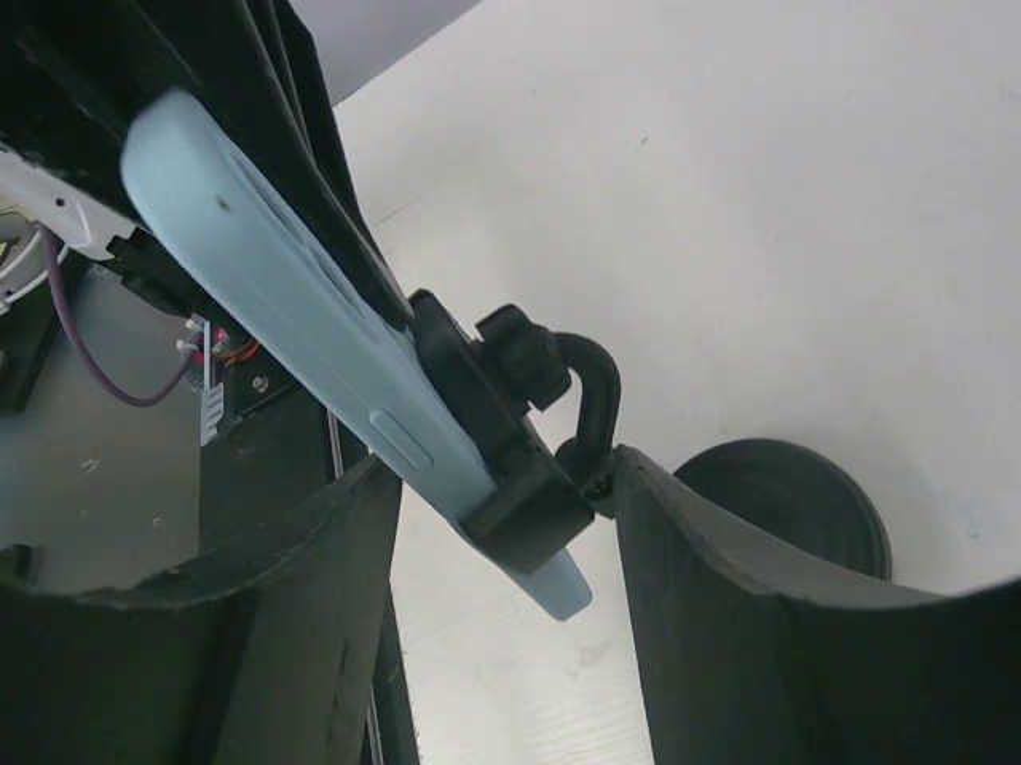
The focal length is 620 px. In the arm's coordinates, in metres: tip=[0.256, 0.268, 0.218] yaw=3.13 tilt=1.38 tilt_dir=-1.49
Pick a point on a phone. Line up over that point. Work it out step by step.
Phone: pixel (287, 303)
Going straight down, the gripper lands at: (506, 464)
Error right in the image ≈ 0.001 m
Error up in the image ≈ 0.000 m
Image right, in the arm's axes = (cos(yaw), sin(yaw)) = (cos(3.13), sin(3.13)) = (-1.000, 0.012)
Image up, in the arm's axes = (-sin(yaw), cos(yaw)) = (-0.012, -1.000)
Move = error right × image right + error up × image up = 0.001 × (-1.000, 0.012) + 0.000 × (-0.012, -1.000) = (-0.001, 0.000) m
New position = tip + move = (0.256, 0.268) + (-0.001, 0.000) = (0.255, 0.268) m
Distance to move = √((-0.001)² + 0.000²) = 0.001 m
Lined up before moving (within 0.02 m)? 0.001 < 0.02, so yes
